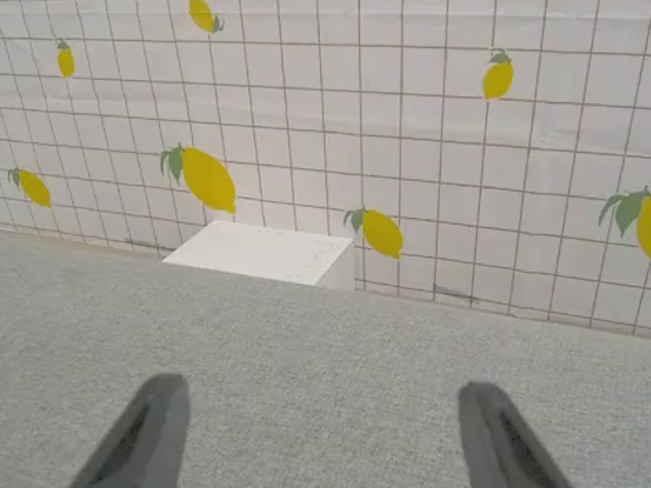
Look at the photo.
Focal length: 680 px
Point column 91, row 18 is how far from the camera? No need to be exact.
94 centimetres

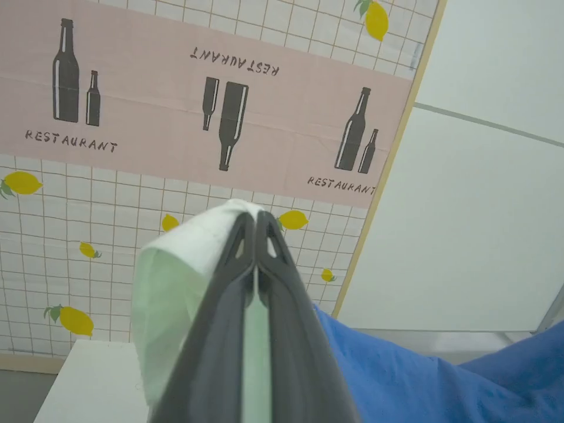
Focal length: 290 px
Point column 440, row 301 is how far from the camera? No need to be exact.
123 centimetres

